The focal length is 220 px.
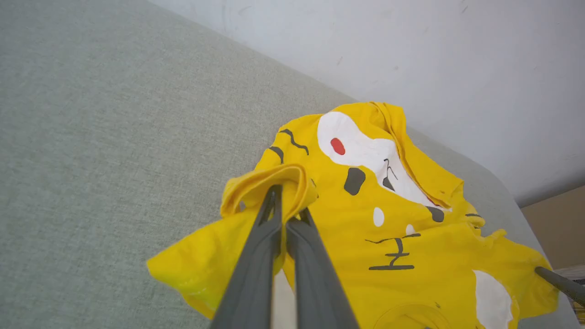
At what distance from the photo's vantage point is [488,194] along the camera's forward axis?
42.9cm

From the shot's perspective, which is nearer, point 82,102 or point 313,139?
point 82,102

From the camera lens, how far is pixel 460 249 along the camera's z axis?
9.95 inches

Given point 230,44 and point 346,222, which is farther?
point 230,44

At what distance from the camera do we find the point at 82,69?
19.8 centimetres

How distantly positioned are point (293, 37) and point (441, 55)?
0.32 metres

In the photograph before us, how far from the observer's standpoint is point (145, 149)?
180 millimetres

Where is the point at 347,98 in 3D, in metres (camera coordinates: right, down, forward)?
(0.097, -0.105, 0.388)

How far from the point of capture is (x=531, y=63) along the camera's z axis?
46.7 centimetres

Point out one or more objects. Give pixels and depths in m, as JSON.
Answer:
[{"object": "pale wall", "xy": [411, 46], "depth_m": 0.468}]

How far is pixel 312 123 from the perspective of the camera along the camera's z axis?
0.27m

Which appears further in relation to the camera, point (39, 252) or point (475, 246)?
point (475, 246)

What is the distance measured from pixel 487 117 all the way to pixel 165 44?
76.0 cm

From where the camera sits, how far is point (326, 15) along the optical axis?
0.44 m

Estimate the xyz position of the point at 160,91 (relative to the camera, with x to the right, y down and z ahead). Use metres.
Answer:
(-0.129, -0.068, 0.220)

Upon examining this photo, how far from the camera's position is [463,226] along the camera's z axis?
255 mm

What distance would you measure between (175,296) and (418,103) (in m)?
0.64

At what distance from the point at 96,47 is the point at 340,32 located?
0.41 m
